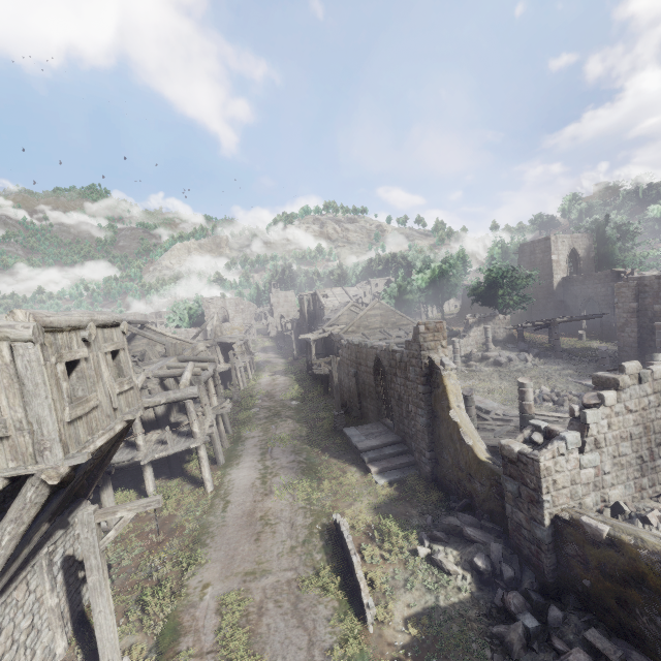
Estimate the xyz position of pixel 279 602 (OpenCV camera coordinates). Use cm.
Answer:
(-144, 764, 928)

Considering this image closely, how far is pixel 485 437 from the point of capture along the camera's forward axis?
15.0 m

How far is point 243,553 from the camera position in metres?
11.2

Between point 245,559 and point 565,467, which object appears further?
point 245,559

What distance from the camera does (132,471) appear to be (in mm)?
16938

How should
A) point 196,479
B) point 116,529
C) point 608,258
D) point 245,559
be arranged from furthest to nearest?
point 608,258, point 196,479, point 245,559, point 116,529

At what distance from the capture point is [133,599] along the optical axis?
10.1 m

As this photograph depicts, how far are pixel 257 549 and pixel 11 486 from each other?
720cm

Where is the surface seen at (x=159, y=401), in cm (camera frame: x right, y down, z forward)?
(-563, 233, 1089)

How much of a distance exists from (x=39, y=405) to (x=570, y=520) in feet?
39.7

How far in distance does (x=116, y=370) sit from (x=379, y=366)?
1320cm

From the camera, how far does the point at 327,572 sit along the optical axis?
1016 centimetres

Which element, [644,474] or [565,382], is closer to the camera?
[644,474]

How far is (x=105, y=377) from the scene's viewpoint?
8859mm

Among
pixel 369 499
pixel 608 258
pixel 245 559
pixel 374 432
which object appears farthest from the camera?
pixel 608 258

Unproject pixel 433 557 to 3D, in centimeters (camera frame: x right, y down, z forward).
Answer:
(316, 698, 1017)

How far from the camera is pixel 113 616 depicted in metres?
7.09

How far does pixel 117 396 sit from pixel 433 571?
1068 cm

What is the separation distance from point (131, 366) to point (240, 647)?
8278 millimetres

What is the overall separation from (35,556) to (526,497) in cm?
1275

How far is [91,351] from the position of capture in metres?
8.42

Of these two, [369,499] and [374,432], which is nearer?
[369,499]

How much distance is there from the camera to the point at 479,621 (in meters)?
8.46
